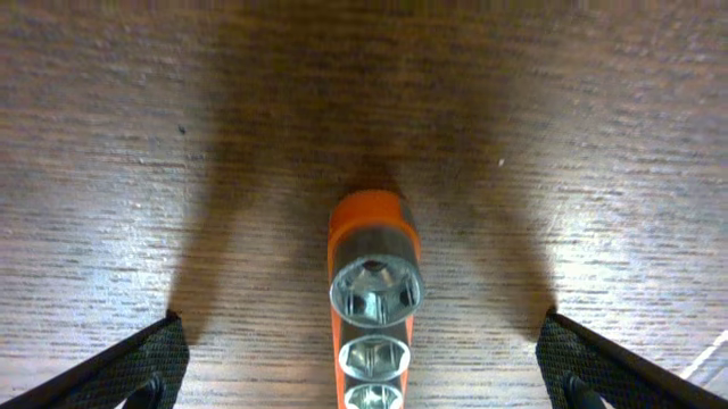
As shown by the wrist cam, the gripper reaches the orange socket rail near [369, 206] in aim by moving up.
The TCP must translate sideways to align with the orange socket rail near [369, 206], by 0.2 centimetres right.
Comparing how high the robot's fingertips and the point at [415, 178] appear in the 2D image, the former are lower.
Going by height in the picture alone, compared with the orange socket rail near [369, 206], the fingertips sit lower.
